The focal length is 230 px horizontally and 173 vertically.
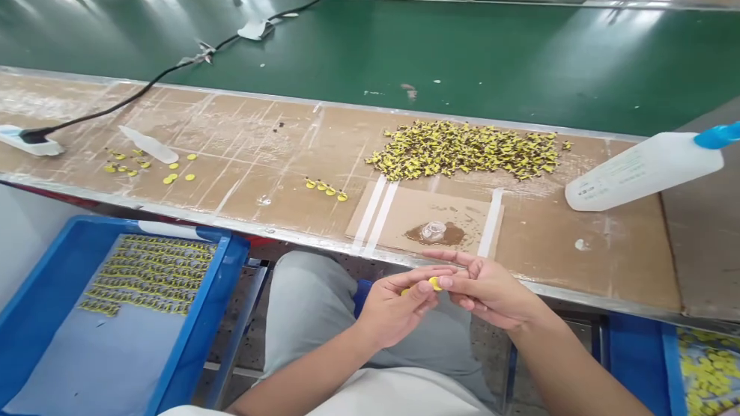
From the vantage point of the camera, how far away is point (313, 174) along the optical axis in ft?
1.54

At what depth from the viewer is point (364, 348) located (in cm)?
24.0

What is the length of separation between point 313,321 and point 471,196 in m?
0.40

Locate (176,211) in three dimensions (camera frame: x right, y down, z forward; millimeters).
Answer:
(-372, 10, 439)

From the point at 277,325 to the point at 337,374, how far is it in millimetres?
186

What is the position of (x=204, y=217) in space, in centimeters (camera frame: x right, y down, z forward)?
(-31.1, 2.3, 43.0)

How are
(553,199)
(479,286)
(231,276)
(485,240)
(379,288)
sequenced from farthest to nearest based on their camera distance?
1. (231,276)
2. (553,199)
3. (485,240)
4. (379,288)
5. (479,286)

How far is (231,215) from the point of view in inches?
16.95

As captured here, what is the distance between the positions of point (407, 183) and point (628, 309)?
0.41 metres

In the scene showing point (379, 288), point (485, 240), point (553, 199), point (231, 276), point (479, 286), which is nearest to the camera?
point (479, 286)

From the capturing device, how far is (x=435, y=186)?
44.7cm

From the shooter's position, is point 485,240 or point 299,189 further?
point 299,189

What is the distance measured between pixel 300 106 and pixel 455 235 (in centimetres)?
50.0

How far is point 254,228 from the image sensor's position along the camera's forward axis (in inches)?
16.29

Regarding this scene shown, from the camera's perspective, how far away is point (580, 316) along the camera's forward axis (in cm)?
55.1

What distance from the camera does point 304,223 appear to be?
0.41 m

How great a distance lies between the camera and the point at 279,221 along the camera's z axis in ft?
1.37

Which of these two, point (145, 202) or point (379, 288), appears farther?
point (145, 202)

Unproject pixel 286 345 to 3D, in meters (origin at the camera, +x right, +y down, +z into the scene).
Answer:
(-0.139, 0.300, 0.348)

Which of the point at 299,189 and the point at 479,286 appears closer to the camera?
the point at 479,286

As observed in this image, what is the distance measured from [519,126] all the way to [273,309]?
26.55 inches

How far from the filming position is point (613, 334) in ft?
1.62

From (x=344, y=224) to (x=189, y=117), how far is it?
50.8 cm
